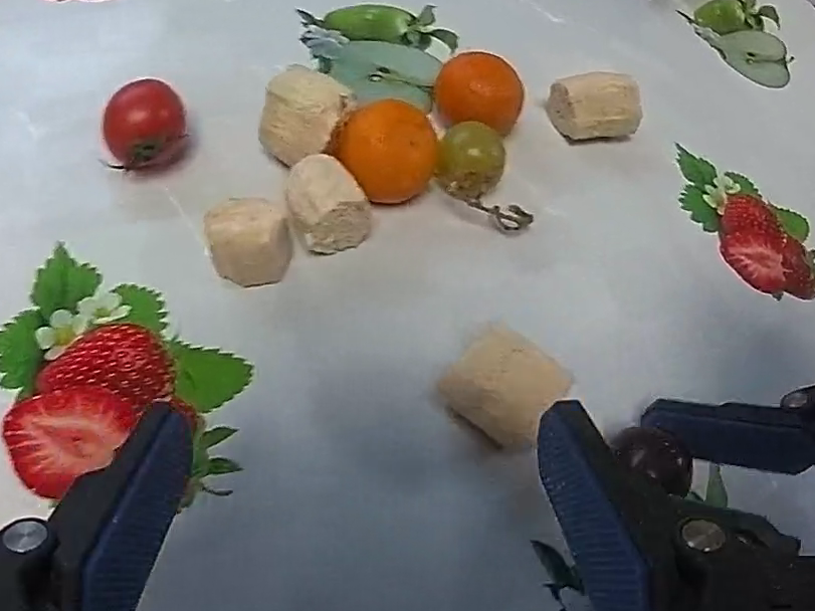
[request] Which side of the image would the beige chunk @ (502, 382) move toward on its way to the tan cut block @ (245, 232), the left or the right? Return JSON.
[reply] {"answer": "left"}
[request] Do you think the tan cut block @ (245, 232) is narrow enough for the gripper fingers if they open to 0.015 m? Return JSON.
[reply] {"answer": false}
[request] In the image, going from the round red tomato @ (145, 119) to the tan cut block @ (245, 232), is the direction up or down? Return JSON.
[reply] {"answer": "down"}
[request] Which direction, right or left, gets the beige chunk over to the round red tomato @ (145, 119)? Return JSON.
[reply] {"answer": "left"}
